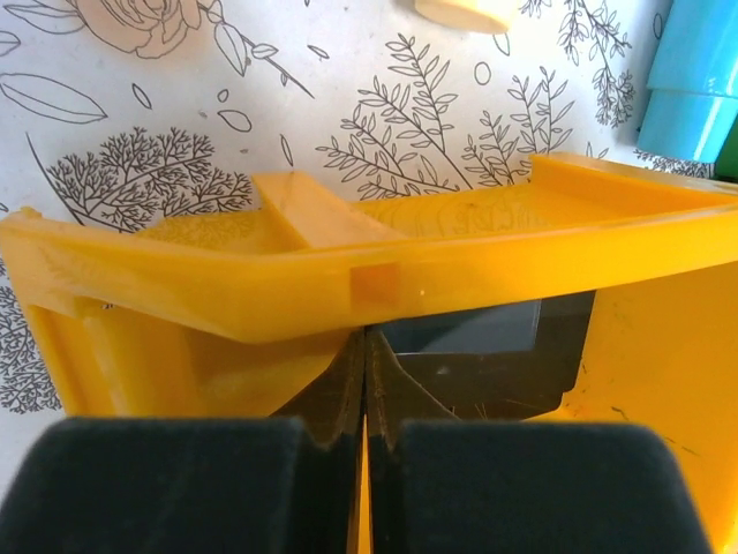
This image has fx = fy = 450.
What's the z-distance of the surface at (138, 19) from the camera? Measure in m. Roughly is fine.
0.10 m
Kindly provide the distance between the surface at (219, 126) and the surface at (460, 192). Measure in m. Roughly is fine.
0.08 m
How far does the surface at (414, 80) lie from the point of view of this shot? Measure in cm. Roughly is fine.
13 cm
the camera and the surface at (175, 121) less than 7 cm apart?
no
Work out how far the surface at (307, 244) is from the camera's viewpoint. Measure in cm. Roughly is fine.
8 cm
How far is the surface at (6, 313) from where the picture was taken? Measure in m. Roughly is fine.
0.11 m
